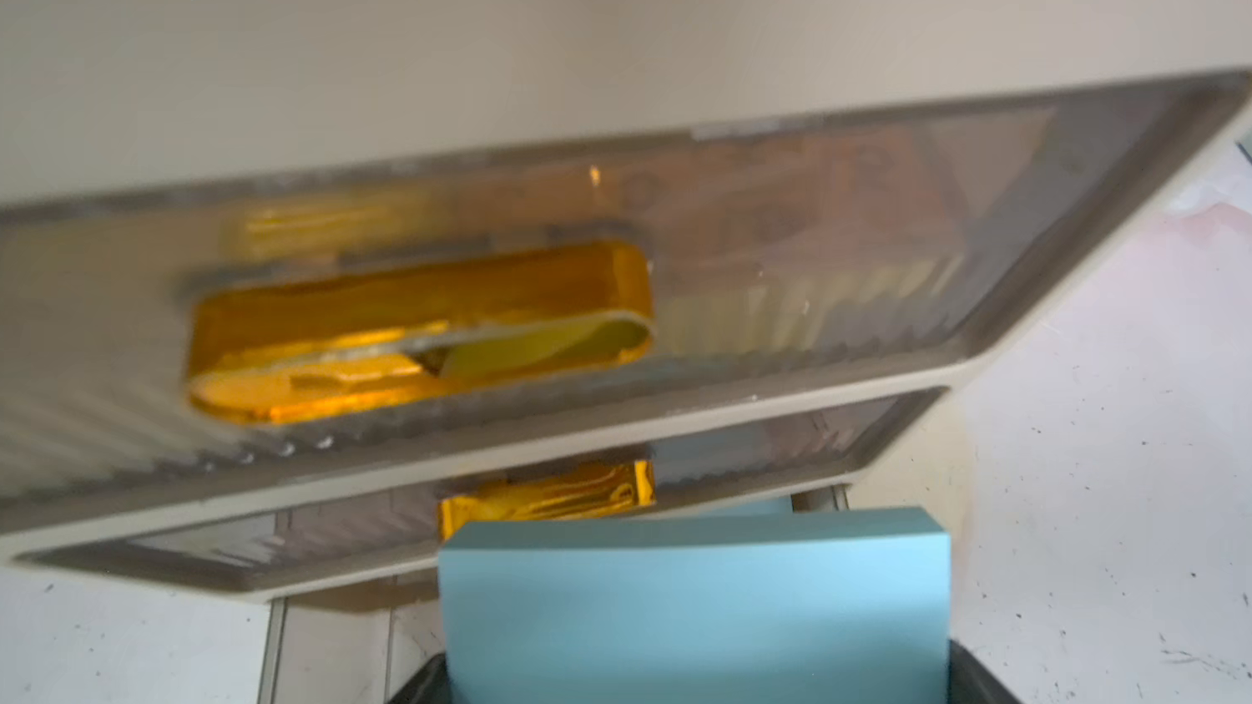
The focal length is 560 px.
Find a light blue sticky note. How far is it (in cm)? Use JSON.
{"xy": [701, 672], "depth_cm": 8.4}
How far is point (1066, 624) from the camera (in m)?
0.251
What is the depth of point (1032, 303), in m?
0.098
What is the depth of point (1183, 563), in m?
0.266
